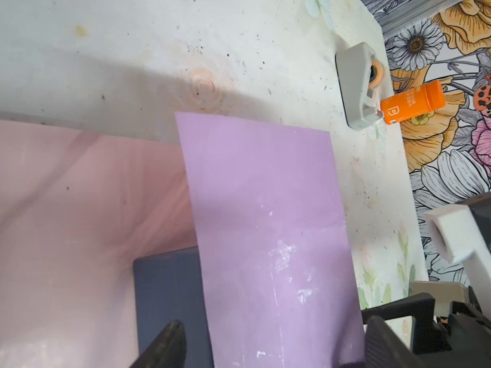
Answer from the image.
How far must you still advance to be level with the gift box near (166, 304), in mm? 41
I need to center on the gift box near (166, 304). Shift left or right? left
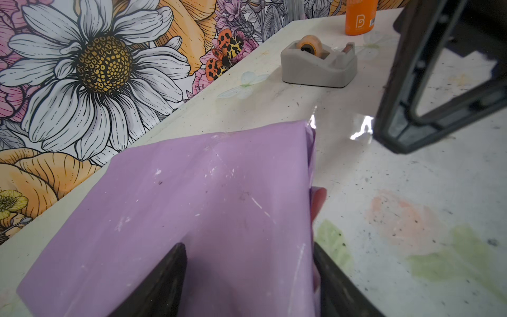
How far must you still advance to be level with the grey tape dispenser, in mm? 242
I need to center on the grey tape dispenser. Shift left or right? right
